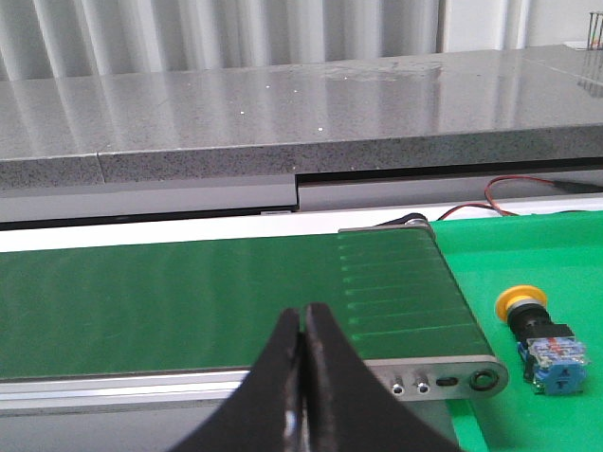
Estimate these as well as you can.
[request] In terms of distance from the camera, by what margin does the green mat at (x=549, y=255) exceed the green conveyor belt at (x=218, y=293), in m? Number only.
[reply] 0.133
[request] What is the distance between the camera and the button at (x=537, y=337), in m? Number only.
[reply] 0.327
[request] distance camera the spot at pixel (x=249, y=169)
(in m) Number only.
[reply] 0.555
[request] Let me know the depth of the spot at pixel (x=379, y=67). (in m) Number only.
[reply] 0.967
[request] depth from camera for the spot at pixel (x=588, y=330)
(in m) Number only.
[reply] 0.376
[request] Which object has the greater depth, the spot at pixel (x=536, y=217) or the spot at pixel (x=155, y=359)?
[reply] spot at pixel (x=536, y=217)
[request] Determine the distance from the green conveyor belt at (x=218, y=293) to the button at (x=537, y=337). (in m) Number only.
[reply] 0.222
